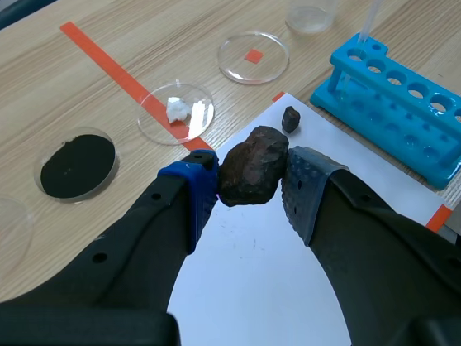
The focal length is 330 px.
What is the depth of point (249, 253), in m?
0.30
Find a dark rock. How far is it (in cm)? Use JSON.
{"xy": [291, 116], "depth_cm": 34.6}
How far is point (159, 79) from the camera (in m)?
0.41
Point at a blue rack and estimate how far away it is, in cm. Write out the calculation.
Location: (403, 106)
Opposite edges: (375, 143), (420, 76)
Span in the image = √((420 − 375)² + (143 − 76)²) = 81 px
Real span ≈ 7.7 cm
Depth = focal length × real span ÷ span in the image = 330 × 7.7 ÷ 81 = 31.4 cm
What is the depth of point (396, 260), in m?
0.08
